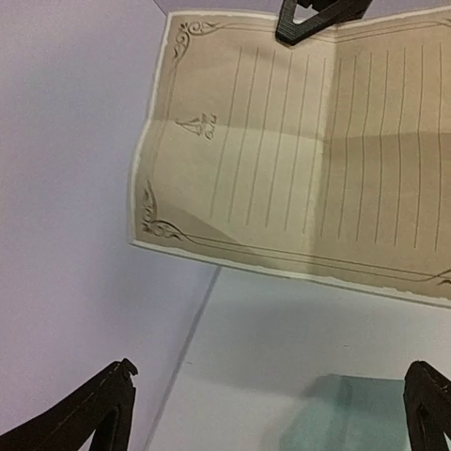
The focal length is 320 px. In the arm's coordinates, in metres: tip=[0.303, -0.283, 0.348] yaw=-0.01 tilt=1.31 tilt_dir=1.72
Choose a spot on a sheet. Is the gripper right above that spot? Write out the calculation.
Sheet: pixel (351, 159)
Where the gripper would land: (416, 444)
Gap right in the image ~ 0.042 m (measured parallel to the ground, though from here the point appears left of the landing spot)
Gap up in the image ~ 0.140 m
Image right, in the arm's axes = (cos(yaw), sin(yaw)) = (cos(-0.01), sin(-0.01)) = (1.000, -0.010)
Image up, in the arm's axes = (-sin(yaw), cos(yaw)) = (0.010, 1.000)
Move = gap right * image right + gap up * image up = 0.042 * (1.000, -0.010) + 0.140 * (0.010, 1.000) = (0.043, 0.140) m
Goal = tip + move = (0.303, -0.283) + (0.043, 0.140) = (0.346, -0.143) m
Length of the move = sqrt(0.043**2 + 0.140**2) = 0.146 m
Lined up (within 0.02 m)? 0.146 >= 0.02, so no
